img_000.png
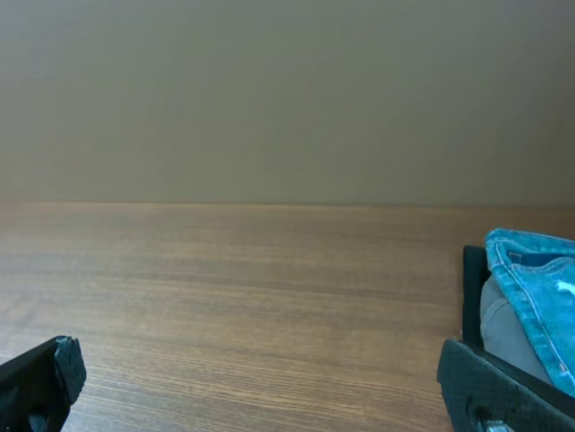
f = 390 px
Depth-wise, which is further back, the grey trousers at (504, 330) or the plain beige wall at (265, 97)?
plain beige wall

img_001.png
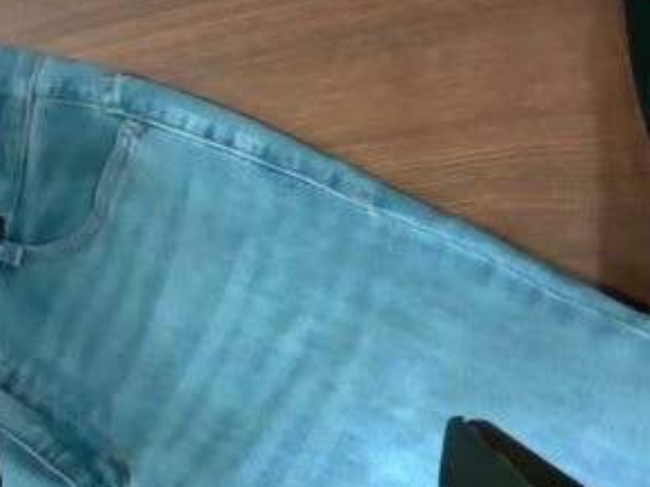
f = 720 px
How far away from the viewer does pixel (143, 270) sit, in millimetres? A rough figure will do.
398

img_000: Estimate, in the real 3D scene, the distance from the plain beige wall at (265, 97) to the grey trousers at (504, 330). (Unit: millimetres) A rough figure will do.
422

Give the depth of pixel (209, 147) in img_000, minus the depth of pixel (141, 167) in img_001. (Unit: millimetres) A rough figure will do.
218

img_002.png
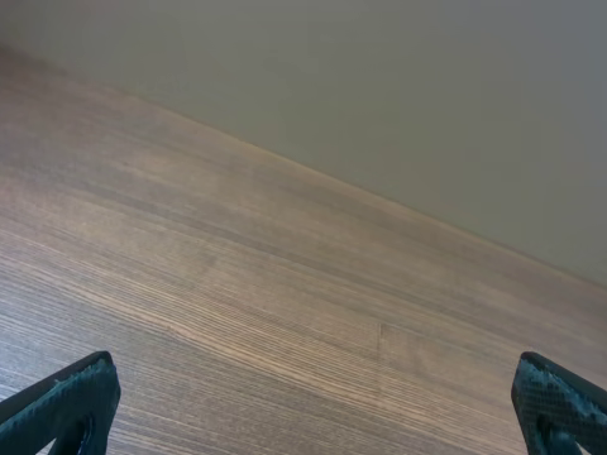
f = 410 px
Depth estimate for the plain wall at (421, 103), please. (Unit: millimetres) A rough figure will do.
540

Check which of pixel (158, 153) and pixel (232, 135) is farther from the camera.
pixel (232, 135)

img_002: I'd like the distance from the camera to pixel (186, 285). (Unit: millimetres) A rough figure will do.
336

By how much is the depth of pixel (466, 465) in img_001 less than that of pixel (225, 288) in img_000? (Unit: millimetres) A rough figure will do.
350

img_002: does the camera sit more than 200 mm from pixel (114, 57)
Yes.

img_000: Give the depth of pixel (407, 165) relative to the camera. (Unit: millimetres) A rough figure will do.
587

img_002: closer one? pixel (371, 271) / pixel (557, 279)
pixel (371, 271)

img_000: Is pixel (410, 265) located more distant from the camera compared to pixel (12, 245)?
No.

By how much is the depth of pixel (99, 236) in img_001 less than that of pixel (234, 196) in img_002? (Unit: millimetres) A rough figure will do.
69

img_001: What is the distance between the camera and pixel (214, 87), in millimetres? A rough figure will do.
405

